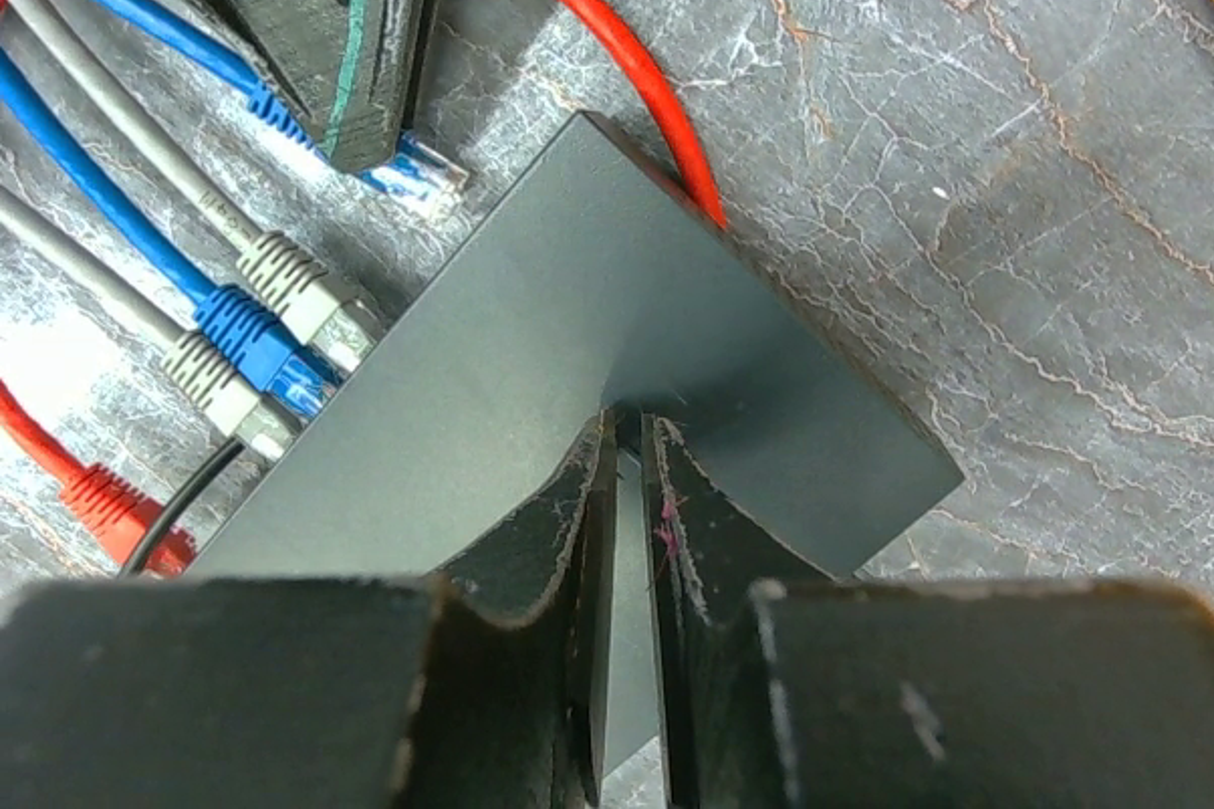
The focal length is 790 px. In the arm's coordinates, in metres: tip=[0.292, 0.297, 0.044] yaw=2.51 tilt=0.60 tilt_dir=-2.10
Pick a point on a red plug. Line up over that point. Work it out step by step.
Red plug: pixel (113, 511)
Spot straight below the gripper: (631, 436)
Error right in the picture: about -0.122 m
Error up in the picture: about -0.028 m
Picture right, in the arm's axes = (cos(yaw), sin(yaw)) = (cos(2.51), sin(2.51)) = (-0.807, 0.590)
Picture up, in the arm's axes = (-sin(yaw), cos(yaw)) = (-0.590, -0.807)
Move = error right * picture right + error up * picture up = -0.122 * (-0.807, 0.590) + (-0.028) * (-0.590, -0.807) = (0.115, -0.049) m
Target = tip + move = (0.292, 0.297) + (0.115, -0.049) = (0.407, 0.248) m
Length of the move = sqrt(0.115^2 + (-0.049)^2) = 0.125 m
Lined up to begin with (within 0.02 m)? 0.125 >= 0.02, so no
